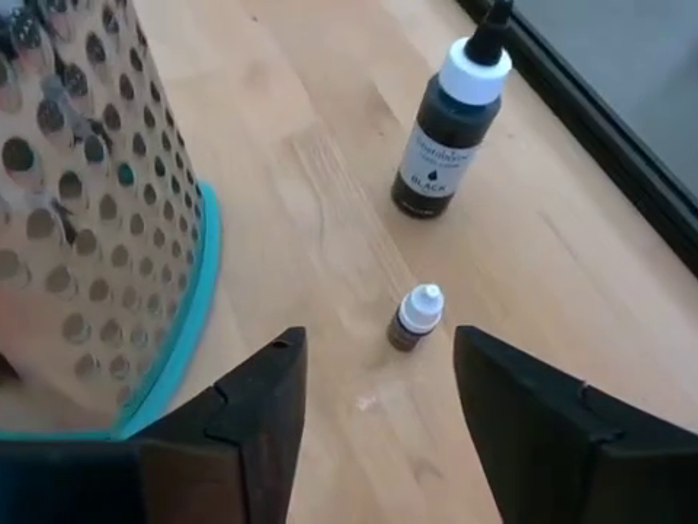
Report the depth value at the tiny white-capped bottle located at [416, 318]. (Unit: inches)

Around 7.9 inches

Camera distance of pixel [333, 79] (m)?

Around 0.321 metres

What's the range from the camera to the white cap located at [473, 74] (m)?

Around 0.193 metres

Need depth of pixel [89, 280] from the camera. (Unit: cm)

Around 13.5 centimetres

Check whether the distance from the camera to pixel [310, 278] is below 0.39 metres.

Yes

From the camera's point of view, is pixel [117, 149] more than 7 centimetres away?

Yes

